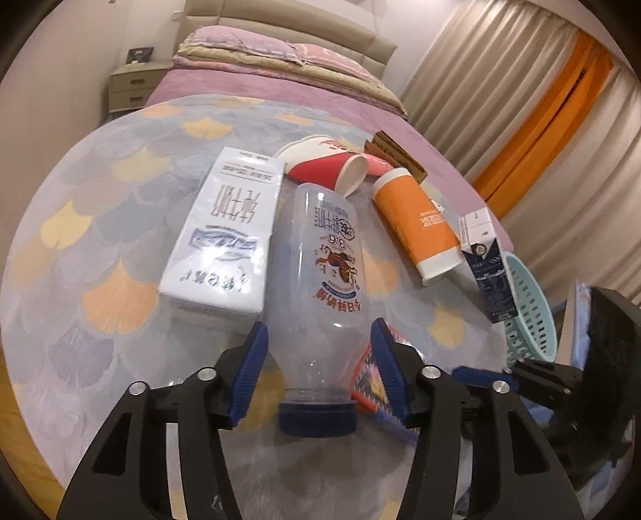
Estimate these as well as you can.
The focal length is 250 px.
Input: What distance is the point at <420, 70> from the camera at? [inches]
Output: The depth is 72.3 inches.
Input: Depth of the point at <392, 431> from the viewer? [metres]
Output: The point at <392, 431> sits about 0.129 metres away.
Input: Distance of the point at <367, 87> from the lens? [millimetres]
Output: Roughly 1397 millimetres from the viewpoint.
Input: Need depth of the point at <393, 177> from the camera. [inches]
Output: It's 9.1 inches away.
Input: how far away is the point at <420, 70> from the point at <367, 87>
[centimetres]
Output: It's about 116.4 centimetres.
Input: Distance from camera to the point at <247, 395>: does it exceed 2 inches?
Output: Yes.
